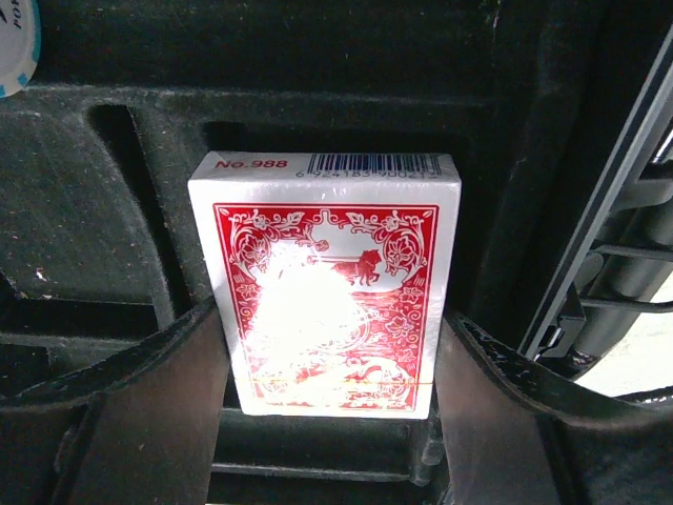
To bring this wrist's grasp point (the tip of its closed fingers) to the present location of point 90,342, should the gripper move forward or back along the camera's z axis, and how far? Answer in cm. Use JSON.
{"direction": "forward", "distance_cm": 3.3}

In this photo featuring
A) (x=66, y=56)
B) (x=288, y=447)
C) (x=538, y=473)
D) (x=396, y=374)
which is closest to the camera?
(x=538, y=473)

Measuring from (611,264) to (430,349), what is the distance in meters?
0.068

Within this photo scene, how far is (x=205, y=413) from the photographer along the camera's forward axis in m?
0.111

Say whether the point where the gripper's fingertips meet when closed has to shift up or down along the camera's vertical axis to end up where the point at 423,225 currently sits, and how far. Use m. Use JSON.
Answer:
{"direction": "up", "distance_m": 0.025}

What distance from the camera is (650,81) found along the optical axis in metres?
0.072

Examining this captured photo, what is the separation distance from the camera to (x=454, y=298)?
14.0cm

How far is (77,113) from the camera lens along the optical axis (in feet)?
0.367

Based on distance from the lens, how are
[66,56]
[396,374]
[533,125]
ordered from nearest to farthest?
[533,125] → [66,56] → [396,374]

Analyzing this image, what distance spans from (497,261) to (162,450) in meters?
0.087

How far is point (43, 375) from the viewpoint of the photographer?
0.216m

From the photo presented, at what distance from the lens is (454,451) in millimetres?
111

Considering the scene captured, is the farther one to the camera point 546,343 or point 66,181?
point 66,181

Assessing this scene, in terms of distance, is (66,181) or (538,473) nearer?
(538,473)

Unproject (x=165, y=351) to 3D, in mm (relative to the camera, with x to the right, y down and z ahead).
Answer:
(-36, 21, 96)

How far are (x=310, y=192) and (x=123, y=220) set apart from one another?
0.085m

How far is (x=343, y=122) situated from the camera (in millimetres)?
108

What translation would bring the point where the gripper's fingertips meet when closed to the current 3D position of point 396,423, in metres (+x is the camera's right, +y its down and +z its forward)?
(0.031, 0.068, 0.078)

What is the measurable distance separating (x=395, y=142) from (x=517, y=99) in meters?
0.033

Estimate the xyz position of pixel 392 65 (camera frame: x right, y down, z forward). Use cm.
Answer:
(1.3, -4.3, 10.5)

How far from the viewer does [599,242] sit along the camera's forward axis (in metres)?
0.134

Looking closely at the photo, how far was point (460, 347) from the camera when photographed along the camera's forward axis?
0.105 meters

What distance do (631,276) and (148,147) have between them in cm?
15.5

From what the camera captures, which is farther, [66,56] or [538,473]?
[66,56]

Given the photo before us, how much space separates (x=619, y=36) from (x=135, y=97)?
10.1 centimetres

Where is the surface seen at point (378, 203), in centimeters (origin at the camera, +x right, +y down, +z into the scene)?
(1.0, -1.2, 10.7)

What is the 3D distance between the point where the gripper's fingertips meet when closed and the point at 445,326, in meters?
0.039
